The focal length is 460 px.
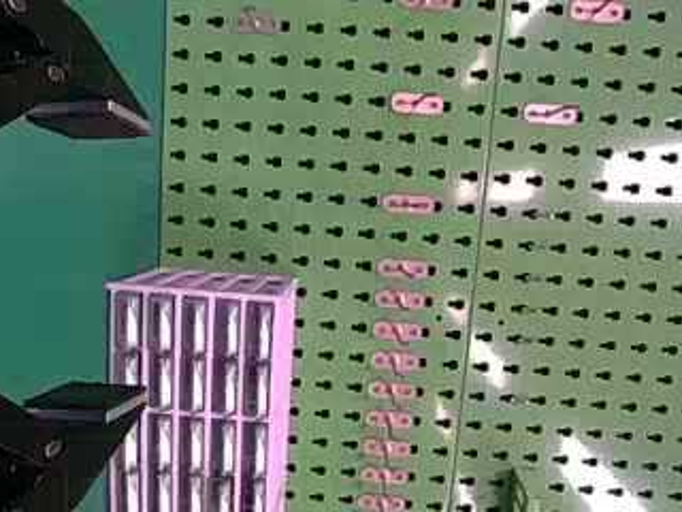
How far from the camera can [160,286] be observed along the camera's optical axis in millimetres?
594

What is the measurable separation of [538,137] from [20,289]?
68.5 centimetres

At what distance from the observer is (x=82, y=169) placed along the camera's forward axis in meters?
0.518

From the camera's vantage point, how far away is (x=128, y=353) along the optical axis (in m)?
0.587

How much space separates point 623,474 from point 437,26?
73.3cm

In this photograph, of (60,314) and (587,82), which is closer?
(60,314)

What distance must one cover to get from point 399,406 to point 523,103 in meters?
0.491

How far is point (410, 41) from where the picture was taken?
68.2 centimetres

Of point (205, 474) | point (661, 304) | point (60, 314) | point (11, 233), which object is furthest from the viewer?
point (661, 304)

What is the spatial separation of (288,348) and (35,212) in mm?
357

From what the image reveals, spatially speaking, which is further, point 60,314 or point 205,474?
point 205,474

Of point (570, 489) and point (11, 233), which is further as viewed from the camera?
point (570, 489)

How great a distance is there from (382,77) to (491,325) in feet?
1.317

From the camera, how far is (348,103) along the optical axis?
718mm

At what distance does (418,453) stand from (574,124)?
550mm

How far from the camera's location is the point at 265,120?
70.5 centimetres

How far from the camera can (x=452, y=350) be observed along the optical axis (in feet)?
2.211

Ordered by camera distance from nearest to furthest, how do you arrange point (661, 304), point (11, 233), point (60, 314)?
1. point (11, 233)
2. point (60, 314)
3. point (661, 304)

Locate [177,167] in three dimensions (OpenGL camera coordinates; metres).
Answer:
(-0.253, 0.138, -0.719)

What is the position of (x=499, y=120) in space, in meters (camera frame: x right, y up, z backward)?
(0.240, 0.204, -0.690)

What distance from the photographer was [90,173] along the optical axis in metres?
0.533

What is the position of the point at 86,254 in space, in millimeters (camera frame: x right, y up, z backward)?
(-295, 1, -535)

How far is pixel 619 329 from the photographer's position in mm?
662
